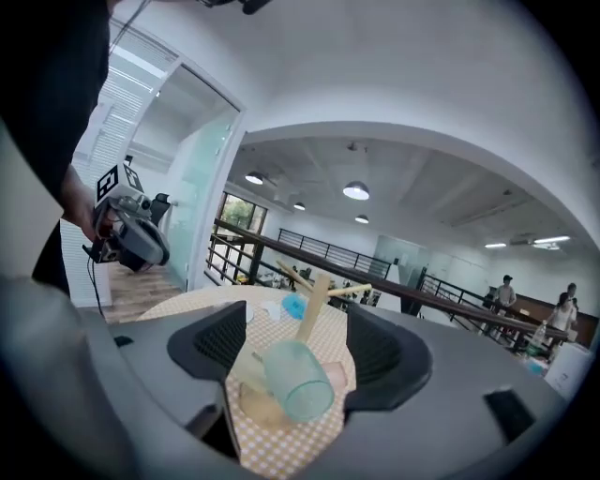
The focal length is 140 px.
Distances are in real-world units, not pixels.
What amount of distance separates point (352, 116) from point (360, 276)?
4.280 ft

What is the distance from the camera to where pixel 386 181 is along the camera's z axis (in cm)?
403.3

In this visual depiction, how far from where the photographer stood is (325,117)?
1072 mm

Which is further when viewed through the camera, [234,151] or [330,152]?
[330,152]

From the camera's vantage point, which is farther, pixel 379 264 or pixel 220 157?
pixel 379 264

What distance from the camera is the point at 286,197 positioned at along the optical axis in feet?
16.937

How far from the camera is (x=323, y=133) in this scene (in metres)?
1.225

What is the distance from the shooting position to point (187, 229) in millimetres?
1505

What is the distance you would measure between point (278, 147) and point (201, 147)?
2.892 metres

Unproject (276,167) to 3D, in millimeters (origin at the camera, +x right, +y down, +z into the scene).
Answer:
(-819, -2704, 5207)

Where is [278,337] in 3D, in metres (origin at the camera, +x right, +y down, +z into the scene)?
(-0.065, 0.367, 0.446)

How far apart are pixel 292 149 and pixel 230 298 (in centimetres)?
440.0

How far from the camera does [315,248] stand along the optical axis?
726.4 cm

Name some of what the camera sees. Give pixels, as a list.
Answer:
- pale green translucent cup (298, 380)

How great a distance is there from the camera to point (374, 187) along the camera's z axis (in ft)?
15.420

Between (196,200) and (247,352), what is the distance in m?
1.795

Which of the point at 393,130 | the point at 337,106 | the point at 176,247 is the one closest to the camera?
the point at 393,130

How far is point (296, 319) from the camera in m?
0.590
